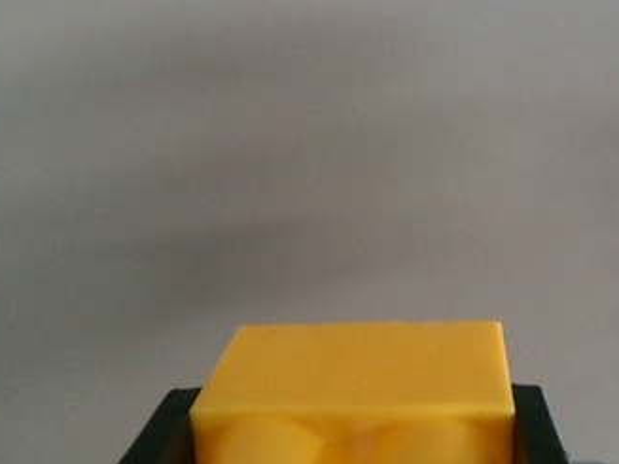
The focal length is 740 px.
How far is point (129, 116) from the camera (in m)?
0.34
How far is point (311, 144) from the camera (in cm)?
34.7
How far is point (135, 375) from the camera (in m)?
0.37
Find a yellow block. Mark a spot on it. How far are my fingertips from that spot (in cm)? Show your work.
Where the fingertips would meet: pixel (357, 418), depth ≈ 16.4 cm
Yellow block: pixel (356, 444), depth ≈ 13.5 cm
Forward = object depth − fingertip depth = 13.5 − 16.4 = -2.9 cm
Right of the fingertips ≈ 0.2 cm
Down from the fingertips ≈ -0.6 cm
Distance = √(forward² + right² + down²) = √((-2.9)² + 0.2² + (-0.6)²) = 3.0 cm
